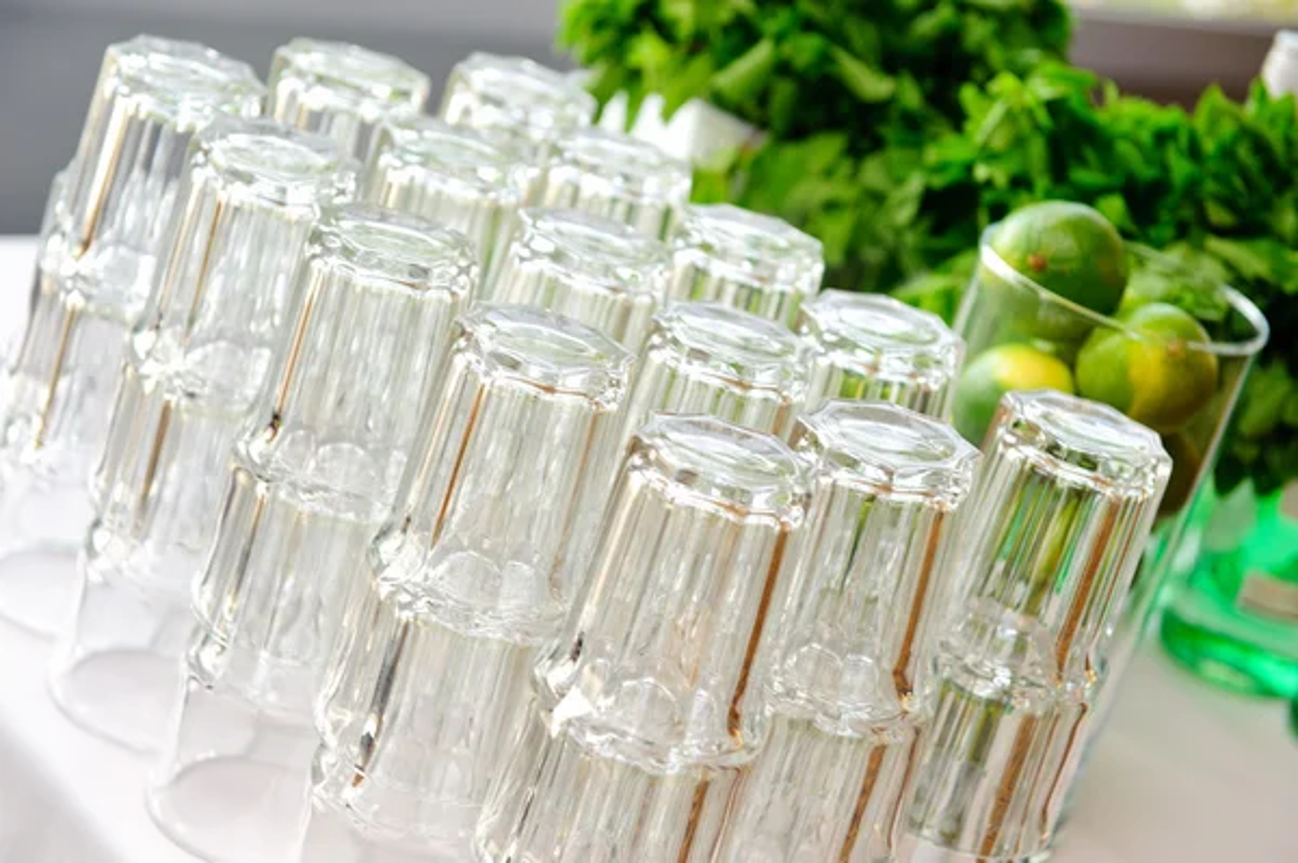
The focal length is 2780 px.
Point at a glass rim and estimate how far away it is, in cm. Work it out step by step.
Location: (1115, 323)
Edges: (978, 260), (1268, 334)
Size in the image = sqrt((1268 - 978)^2 + (334 - 260)^2) = 299 px
Real size ≈ 11.9 cm
Distance from the camera = focal length * real size / size in the image = 2780 * 11.9 / 299 = 110.6 cm
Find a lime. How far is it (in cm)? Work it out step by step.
Location: (1149, 366)
Edges: (1078, 357), (1216, 377)
Size in the image = sqrt((1216 - 1078)^2 + (377 - 357)^2) = 139 px
Real size ≈ 5.2 cm
Distance from the camera = focal length * real size / size in the image = 2780 * 5.2 / 139 = 104.0 cm
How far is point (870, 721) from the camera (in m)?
0.825
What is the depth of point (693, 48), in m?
1.357
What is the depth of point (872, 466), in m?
0.812
